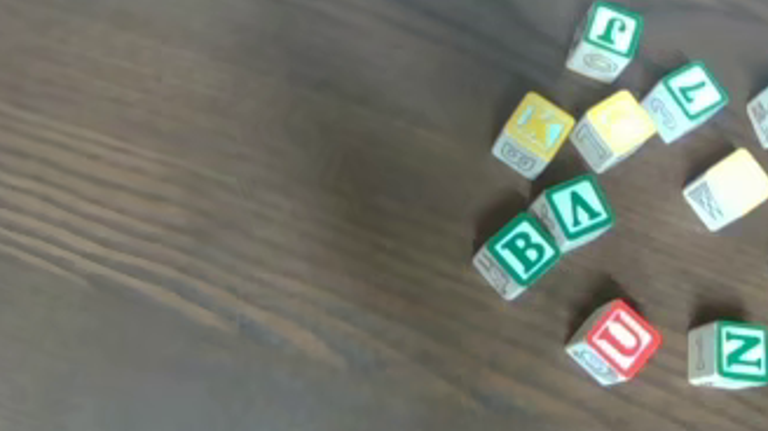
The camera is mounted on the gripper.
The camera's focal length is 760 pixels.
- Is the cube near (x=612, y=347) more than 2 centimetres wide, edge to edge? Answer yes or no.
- yes
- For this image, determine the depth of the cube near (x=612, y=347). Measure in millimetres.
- 377 millimetres
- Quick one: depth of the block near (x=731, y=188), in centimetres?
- 40.9 centimetres
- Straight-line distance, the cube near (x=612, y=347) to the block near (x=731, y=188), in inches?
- 4.5 inches
